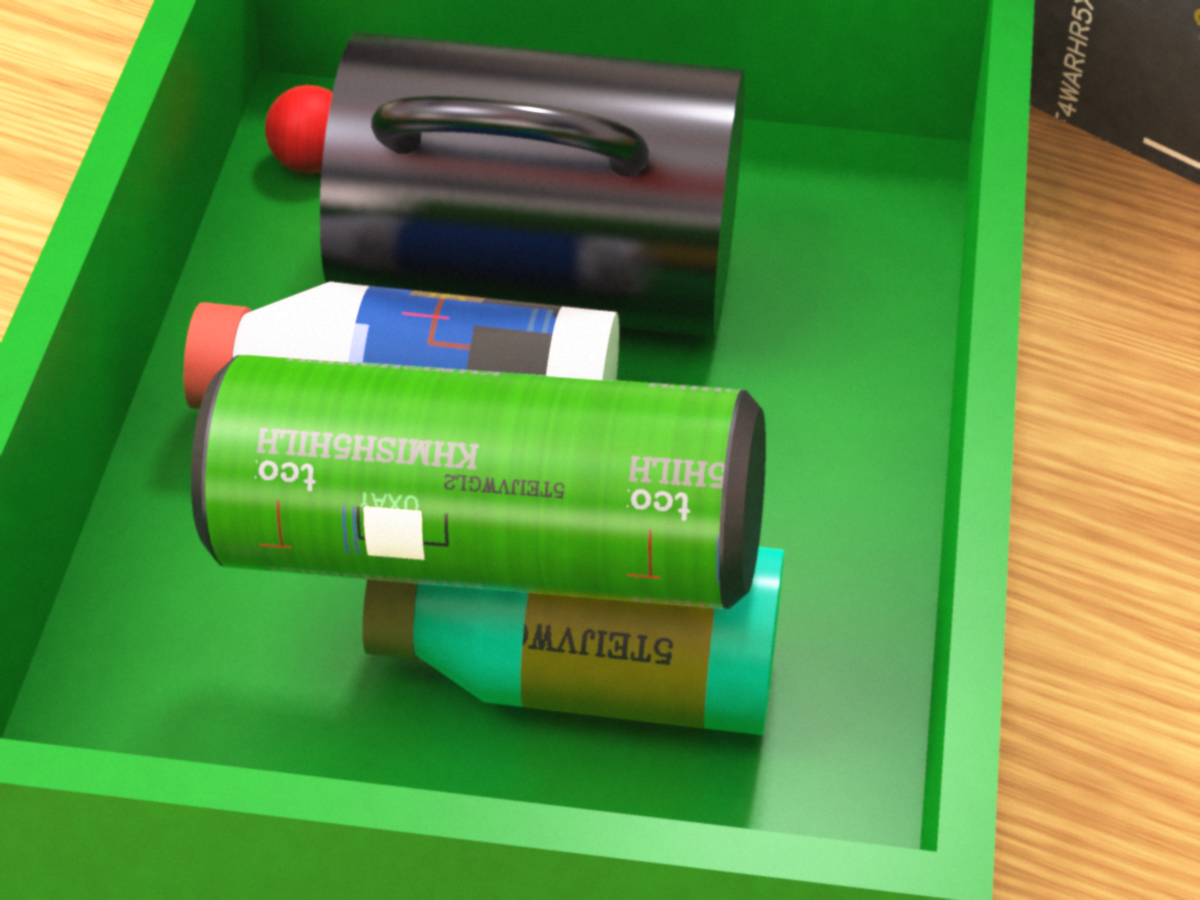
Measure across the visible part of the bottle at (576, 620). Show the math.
True span ≈ 10.5 cm
Edge pixels: (364, 597), (774, 642)
Apparent span = sqrt((774 - 364)^2 + (642 - 597)^2) = 412 px
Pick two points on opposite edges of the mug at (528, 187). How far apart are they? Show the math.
True span ≈ 7.3 cm
Edge pixels: (517, 301), (542, 49)
Apparent span = sqrt((542 - 517)^2 + (301 - 49)^2) = 253 px
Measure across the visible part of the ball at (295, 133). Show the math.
True span ≈ 2.6 cm
Edge pixels: (290, 169), (302, 86)
Apparent span = sqrt((302 - 290)^2 + (169 - 86)^2) = 84 px
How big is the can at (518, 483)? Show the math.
True span ≈ 13.7 cm
Edge pixels: (192, 460), (763, 501)
Apparent span = sqrt((763 - 192)^2 + (501 - 460)^2) = 572 px
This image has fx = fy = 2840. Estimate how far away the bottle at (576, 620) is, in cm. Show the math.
Distance = focal length * true span / apparent span = 2840 * 10.5 / 412 = 72.4 cm
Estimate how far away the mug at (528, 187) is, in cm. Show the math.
Distance = focal length * true span / apparent span = 2840 * 7.3 / 253 = 81.9 cm
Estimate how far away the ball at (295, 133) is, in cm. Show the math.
Distance = focal length * true span / apparent span = 2840 * 2.6 / 84 = 87.9 cm
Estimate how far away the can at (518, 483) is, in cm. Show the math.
Distance = focal length * true span / apparent span = 2840 * 13.7 / 572 = 68.0 cm
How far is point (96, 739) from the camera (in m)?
0.729
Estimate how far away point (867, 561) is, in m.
0.782
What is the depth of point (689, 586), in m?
0.671
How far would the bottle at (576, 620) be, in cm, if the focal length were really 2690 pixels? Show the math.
Distance = focal length * true span / apparent span = 2690 * 10.5 / 412 = 68.6 cm
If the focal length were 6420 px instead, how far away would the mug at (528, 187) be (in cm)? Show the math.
Distance = focal length * true span / apparent span = 6420 * 7.3 / 253 = 185.2 cm
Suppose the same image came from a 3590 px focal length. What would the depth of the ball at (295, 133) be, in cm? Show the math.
Distance = focal length * true span / apparent span = 3590 * 2.6 / 84 = 111.1 cm
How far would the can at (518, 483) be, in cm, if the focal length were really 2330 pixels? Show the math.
Distance = focal length * true span / apparent span = 2330 * 13.7 / 572 = 55.8 cm
